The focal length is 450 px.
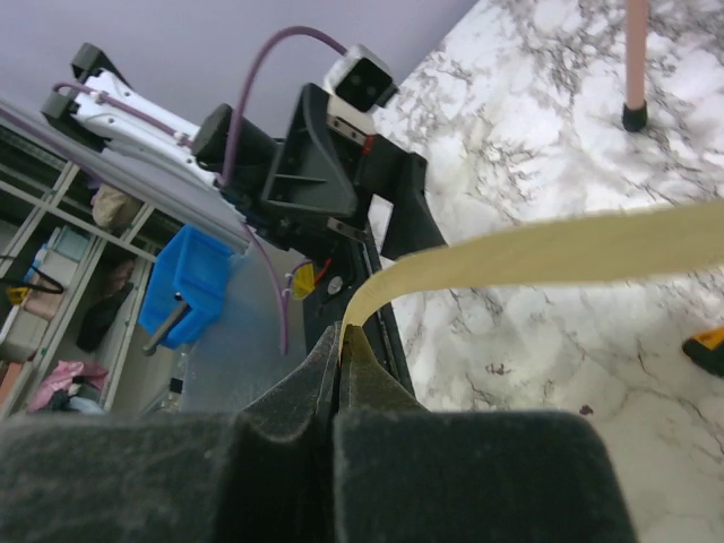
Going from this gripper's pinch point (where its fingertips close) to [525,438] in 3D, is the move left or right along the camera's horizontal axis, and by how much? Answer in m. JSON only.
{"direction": "right", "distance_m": 0.017}

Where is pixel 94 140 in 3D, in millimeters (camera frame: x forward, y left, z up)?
(524, 324, 160)

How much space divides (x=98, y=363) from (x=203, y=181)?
2.54 m

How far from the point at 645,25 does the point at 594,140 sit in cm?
11.8

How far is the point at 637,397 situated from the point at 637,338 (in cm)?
4.2

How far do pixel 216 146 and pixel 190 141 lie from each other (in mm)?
114

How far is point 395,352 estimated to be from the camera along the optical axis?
490 mm

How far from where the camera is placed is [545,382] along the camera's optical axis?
34.7 cm

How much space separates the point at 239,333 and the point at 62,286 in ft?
7.55

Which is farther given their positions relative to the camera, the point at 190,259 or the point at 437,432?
the point at 190,259

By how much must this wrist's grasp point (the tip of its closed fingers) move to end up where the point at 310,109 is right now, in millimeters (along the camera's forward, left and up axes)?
(175, 34, 141)

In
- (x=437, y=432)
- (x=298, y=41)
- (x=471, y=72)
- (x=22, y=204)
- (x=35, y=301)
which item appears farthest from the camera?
(x=22, y=204)

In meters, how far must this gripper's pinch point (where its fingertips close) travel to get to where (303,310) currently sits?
0.53

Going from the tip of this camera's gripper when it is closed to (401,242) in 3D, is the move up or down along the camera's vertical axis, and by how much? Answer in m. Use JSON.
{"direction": "up", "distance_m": 0.047}

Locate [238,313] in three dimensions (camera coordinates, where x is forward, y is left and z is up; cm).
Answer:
(85.8, 24.6, -7.6)

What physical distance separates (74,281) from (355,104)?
2797 mm

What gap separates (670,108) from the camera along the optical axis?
374 mm

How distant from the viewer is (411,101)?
0.73 meters

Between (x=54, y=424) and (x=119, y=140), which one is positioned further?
(x=119, y=140)

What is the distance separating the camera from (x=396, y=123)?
2.395 ft

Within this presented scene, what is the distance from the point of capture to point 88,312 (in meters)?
2.70

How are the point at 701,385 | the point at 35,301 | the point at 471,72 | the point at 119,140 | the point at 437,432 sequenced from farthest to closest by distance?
the point at 35,301
the point at 471,72
the point at 119,140
the point at 701,385
the point at 437,432

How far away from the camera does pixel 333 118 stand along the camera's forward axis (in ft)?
1.20

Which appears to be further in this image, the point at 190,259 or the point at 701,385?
the point at 190,259

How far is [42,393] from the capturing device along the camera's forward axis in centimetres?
213.8

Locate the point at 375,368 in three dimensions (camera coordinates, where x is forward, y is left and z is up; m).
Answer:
(0.101, -0.002, -0.021)

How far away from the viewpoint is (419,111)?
692 millimetres
